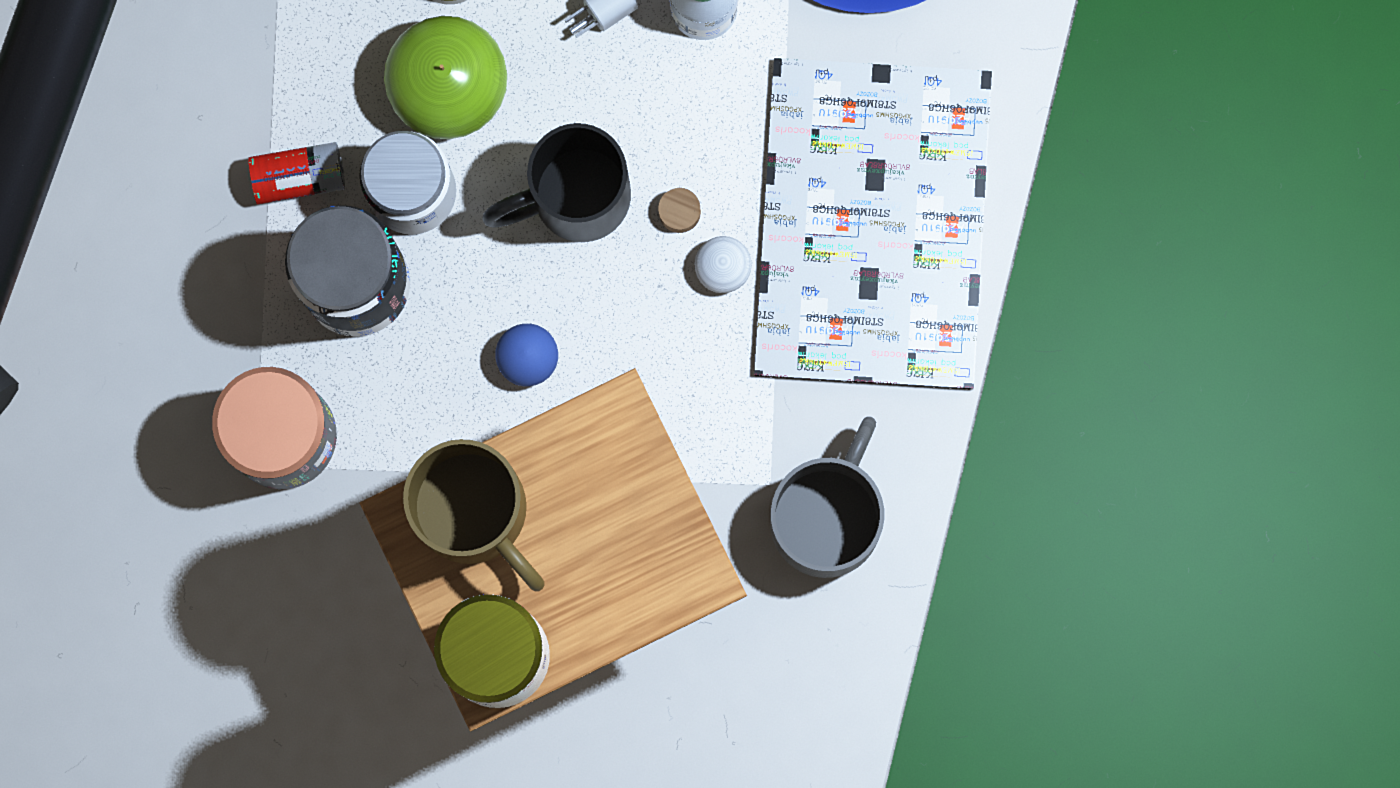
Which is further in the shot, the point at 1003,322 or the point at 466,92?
the point at 1003,322

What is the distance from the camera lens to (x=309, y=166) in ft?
10.983

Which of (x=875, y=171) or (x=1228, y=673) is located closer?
(x=875, y=171)

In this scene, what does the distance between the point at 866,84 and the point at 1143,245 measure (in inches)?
32.90

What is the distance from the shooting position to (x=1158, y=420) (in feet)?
13.608

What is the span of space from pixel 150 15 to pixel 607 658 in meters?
0.595

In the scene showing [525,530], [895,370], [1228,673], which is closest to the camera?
[525,530]

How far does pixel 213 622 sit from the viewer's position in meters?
3.354

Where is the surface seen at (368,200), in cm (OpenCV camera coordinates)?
(-22.1, -12.9, 329.6)

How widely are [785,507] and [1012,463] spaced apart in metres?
0.818

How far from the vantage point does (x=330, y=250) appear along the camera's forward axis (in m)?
3.224

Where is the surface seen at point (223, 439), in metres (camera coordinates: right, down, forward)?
(-0.314, 0.030, 3.254)

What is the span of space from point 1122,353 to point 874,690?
2.867 ft

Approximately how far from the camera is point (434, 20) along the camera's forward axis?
3.331m

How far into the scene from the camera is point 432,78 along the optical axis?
330.9 cm

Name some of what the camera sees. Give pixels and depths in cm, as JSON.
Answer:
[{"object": "can", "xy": [274, 428], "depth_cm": 325.4}, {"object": "mug", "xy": [468, 505], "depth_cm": 313.3}]

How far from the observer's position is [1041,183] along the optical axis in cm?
416.7

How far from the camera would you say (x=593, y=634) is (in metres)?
3.129
